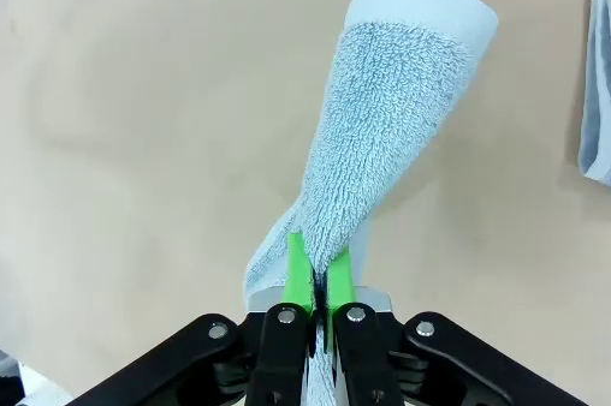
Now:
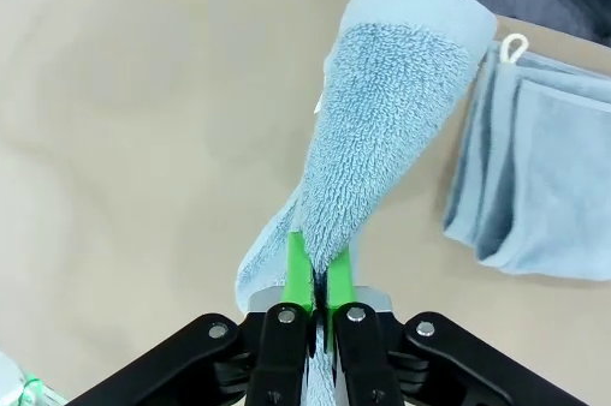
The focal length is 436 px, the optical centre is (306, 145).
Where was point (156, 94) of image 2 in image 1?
[242, 61]
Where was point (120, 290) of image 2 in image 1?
[212, 295]
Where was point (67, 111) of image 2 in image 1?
[127, 95]
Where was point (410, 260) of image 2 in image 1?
[548, 209]
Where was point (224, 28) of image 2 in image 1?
out of view
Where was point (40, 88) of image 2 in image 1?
[89, 75]
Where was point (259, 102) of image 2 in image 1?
hidden
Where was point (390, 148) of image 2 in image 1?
moved
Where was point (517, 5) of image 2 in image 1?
out of view
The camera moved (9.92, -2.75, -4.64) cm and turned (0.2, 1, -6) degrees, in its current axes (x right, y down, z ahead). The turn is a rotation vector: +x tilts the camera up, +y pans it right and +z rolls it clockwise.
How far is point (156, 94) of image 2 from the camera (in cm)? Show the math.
Same point in image 1: (242, 61)
Lens distortion: too large to triangulate
Depth: about 43.4 cm
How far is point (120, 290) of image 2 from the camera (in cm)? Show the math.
Same point in image 1: (212, 295)
Lens distortion: too large to triangulate
Depth: about 45.4 cm
